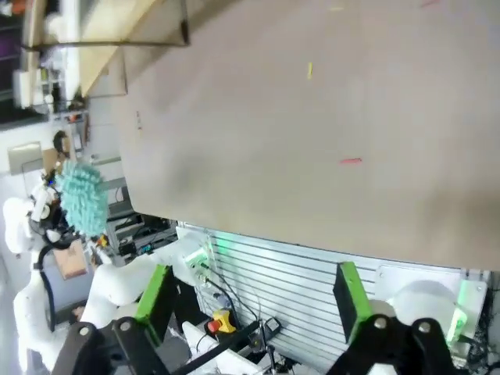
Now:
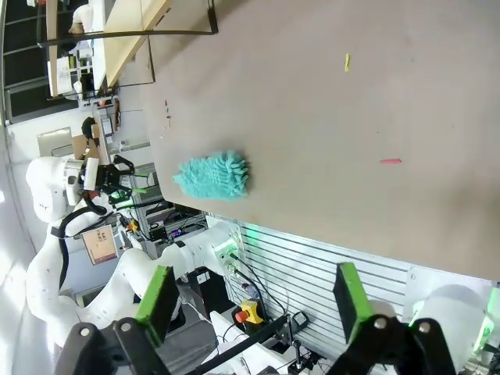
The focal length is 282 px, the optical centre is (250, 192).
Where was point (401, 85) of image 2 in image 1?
[361, 90]
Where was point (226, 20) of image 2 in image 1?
[198, 33]
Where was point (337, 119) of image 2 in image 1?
[302, 124]
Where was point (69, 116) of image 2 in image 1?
[40, 129]
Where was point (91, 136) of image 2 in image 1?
[61, 149]
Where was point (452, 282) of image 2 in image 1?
[421, 278]
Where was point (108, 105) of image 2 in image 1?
[78, 120]
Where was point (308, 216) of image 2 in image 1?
[275, 219]
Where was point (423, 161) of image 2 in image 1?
[382, 159]
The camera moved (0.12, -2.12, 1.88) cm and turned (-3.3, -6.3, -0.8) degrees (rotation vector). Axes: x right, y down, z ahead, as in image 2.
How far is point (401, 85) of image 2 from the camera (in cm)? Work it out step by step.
In image 1: (361, 90)
Lens distortion: too large to triangulate
Depth ≈ 28.6 cm
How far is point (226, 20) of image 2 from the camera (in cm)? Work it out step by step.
In image 1: (198, 33)
Lens distortion: too large to triangulate
Depth ≈ 49.8 cm
